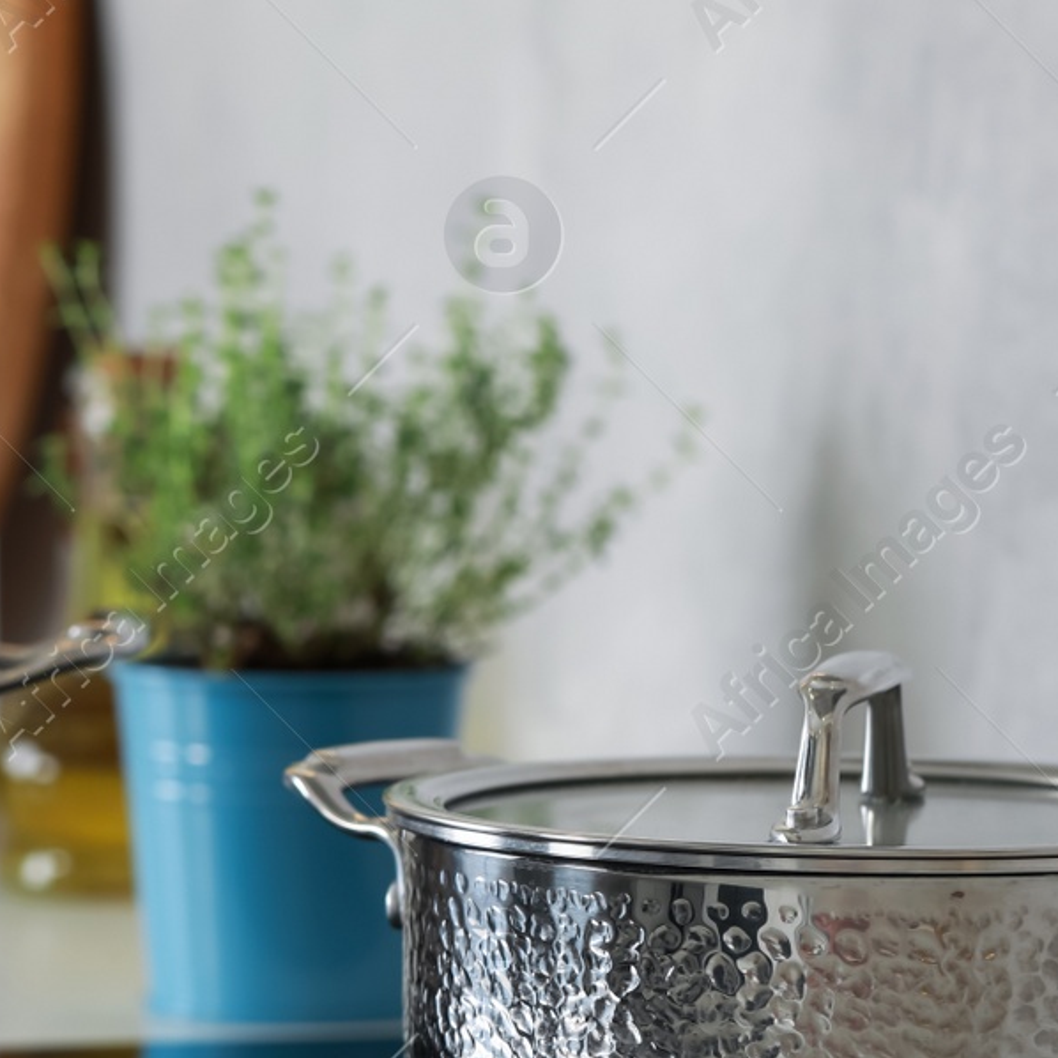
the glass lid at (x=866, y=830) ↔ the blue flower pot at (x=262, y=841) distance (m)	0.33
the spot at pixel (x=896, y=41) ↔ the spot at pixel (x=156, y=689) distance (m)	0.26
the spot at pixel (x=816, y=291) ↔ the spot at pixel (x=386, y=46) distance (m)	0.27
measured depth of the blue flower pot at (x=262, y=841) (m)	1.36
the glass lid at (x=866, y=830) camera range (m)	1.05
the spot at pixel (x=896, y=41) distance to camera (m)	1.32
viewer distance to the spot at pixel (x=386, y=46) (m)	1.59
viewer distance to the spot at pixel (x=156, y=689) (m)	1.37
